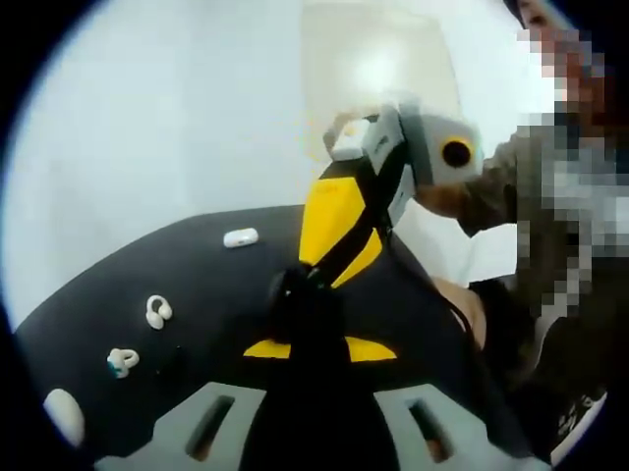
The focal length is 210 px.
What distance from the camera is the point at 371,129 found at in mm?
114

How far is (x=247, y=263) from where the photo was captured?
0.26m

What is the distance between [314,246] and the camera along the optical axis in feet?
0.33

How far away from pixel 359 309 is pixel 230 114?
0.76 metres

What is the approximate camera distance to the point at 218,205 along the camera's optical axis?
713mm

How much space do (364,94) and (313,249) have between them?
675 mm

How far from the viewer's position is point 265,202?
0.70 m

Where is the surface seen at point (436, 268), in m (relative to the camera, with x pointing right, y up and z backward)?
(0.461, -0.110, -0.732)

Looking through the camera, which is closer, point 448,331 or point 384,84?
point 448,331

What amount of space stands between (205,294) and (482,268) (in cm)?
98.7

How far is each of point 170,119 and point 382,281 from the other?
84.3 cm

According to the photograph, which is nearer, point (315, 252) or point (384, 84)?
point (315, 252)

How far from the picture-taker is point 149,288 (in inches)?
7.50

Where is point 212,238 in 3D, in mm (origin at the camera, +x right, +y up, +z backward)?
(-216, 4, -378)

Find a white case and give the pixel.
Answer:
(64, 413)

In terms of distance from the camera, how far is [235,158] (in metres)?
0.65

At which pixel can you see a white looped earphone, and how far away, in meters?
[157, 310], 0.132 meters

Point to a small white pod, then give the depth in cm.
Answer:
(240, 236), 31.9 cm

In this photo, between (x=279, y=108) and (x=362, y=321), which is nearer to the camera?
(x=362, y=321)

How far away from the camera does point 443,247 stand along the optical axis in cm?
70.3
